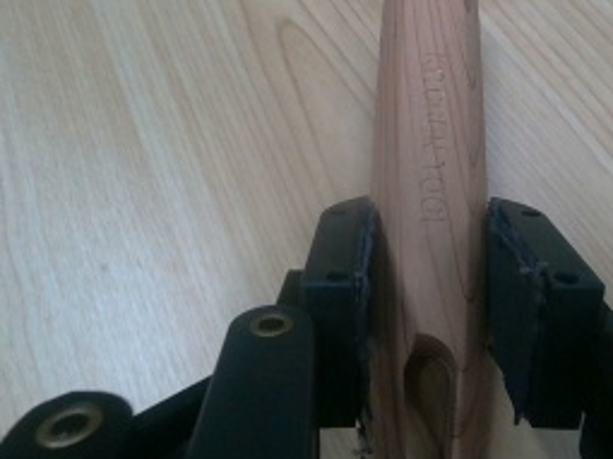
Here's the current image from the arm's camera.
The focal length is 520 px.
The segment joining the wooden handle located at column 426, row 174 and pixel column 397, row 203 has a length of 0.3in.
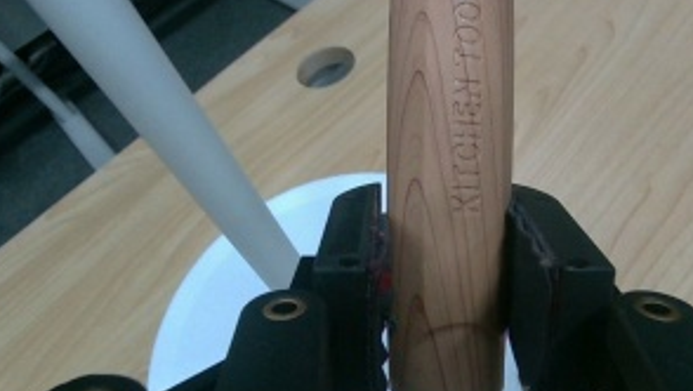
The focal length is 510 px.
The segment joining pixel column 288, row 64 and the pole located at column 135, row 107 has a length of 11.9in.
